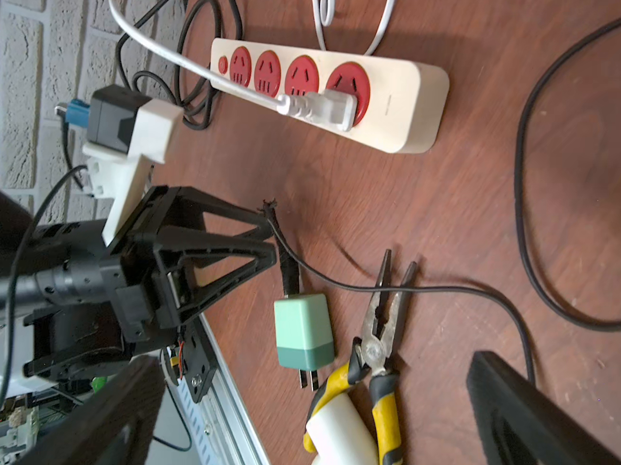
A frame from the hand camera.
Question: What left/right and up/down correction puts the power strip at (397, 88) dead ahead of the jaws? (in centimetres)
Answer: right: 4.0 centimeters / up: 5.8 centimeters

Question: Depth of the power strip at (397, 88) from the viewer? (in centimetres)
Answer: 16.5 centimeters

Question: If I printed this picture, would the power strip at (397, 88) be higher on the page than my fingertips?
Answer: yes

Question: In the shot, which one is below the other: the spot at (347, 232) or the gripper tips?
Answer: the gripper tips

